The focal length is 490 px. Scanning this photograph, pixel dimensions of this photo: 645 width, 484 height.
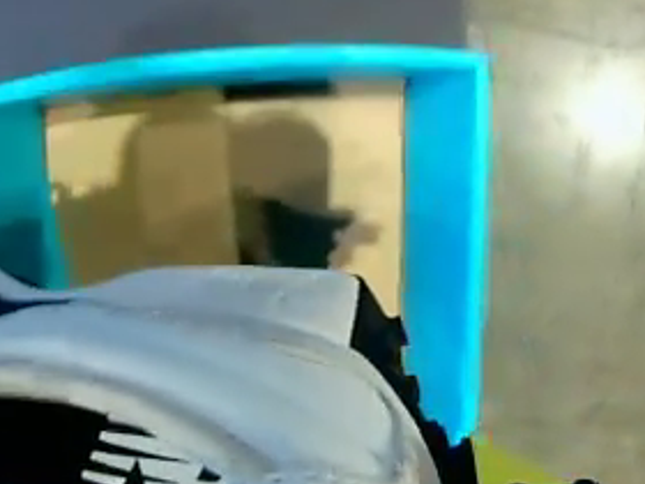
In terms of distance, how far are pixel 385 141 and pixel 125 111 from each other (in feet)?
0.664

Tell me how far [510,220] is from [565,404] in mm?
734

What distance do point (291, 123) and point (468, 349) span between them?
0.671 feet

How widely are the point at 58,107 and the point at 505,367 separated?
1.411m

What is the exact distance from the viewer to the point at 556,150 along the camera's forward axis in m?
1.228

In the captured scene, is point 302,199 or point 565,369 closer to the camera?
point 302,199

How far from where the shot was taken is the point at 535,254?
130.8 centimetres

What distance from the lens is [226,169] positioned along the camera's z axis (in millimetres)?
360

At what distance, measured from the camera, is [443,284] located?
0.298 m

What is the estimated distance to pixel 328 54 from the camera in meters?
0.214

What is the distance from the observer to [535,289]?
133.7cm

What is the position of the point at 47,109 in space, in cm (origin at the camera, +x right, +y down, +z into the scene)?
(-22.1, -10.2, 32.8)

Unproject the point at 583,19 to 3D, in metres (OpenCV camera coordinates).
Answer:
(0.702, -0.648, 1.123)

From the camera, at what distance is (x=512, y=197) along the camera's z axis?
4.124 ft

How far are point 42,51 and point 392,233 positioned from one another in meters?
0.326

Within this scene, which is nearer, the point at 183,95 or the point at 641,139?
the point at 183,95

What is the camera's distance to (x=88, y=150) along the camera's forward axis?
34.3 cm

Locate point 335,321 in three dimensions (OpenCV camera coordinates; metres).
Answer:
(0.003, 0.019, 0.119)

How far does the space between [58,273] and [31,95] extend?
18.8 centimetres

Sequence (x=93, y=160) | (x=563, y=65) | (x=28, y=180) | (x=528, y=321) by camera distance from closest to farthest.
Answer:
(x=28, y=180) → (x=93, y=160) → (x=563, y=65) → (x=528, y=321)

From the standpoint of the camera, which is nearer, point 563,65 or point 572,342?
point 563,65

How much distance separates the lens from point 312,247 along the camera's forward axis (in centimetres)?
38.4

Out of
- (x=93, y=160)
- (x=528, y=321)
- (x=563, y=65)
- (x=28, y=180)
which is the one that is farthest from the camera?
(x=528, y=321)
